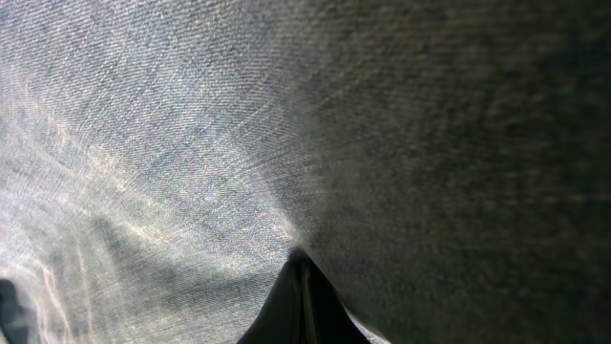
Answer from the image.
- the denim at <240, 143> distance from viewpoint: 9.0 centimetres
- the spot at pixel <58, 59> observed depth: 11.1 centimetres
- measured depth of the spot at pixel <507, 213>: 6.0 centimetres
